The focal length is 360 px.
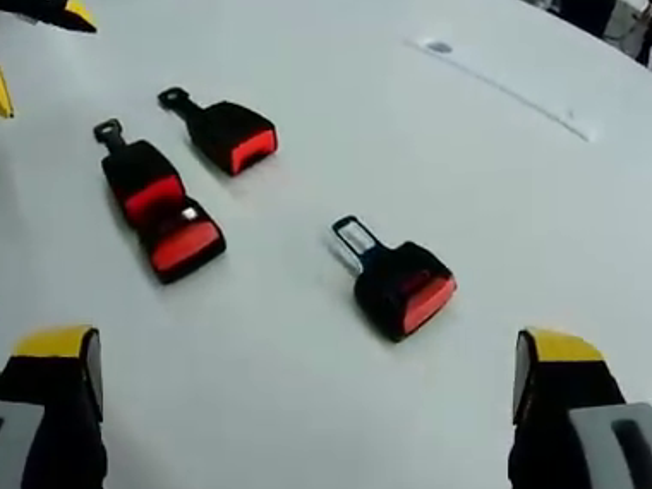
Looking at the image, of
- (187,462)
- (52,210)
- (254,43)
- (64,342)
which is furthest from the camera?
(254,43)

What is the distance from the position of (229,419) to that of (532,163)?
37.1 cm

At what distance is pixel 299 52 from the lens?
1.433ft

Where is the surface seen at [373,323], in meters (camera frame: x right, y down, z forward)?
(0.030, 0.050, 0.227)

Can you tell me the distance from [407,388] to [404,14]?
650 mm

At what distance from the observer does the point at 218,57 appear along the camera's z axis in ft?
1.347

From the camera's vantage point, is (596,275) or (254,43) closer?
(596,275)

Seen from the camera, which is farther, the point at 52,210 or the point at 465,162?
the point at 465,162

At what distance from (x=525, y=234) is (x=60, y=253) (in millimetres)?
378

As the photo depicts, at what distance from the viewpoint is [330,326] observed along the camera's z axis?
0.223m

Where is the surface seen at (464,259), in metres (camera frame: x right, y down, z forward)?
(0.104, 0.014, 0.263)

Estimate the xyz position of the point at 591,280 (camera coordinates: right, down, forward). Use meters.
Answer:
(0.236, 0.043, 0.262)

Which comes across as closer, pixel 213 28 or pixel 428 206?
pixel 428 206

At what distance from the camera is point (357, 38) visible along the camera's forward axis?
48.4cm

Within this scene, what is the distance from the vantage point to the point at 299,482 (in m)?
0.164

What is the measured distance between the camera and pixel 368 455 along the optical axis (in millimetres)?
177

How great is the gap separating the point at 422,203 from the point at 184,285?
0.194 m

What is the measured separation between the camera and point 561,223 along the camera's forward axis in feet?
0.977

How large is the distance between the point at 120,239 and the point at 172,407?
0.431 feet

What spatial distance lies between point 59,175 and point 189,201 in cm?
15.6

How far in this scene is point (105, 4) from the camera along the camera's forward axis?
0.553 m

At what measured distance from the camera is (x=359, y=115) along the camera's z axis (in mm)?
359

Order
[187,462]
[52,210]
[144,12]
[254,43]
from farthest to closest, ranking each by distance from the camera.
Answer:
[144,12]
[254,43]
[52,210]
[187,462]
